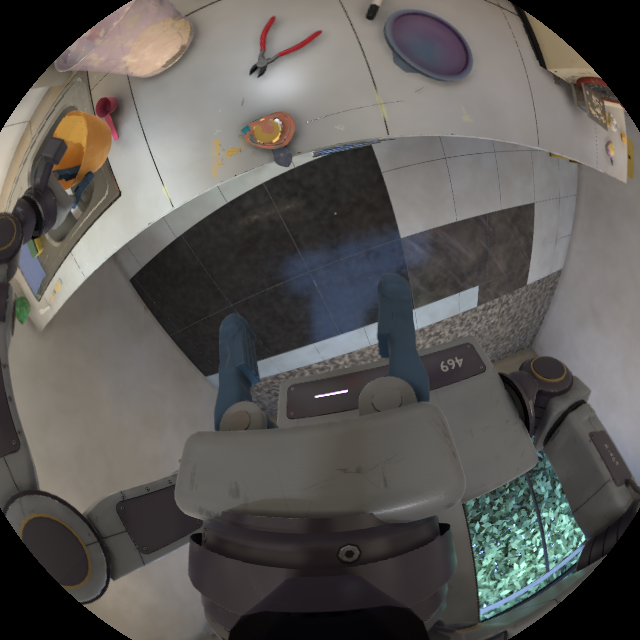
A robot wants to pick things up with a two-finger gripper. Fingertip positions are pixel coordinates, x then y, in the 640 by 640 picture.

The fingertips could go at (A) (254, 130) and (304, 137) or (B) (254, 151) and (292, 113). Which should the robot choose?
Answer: B

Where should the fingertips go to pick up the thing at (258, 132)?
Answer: [[259, 154], [298, 115]]

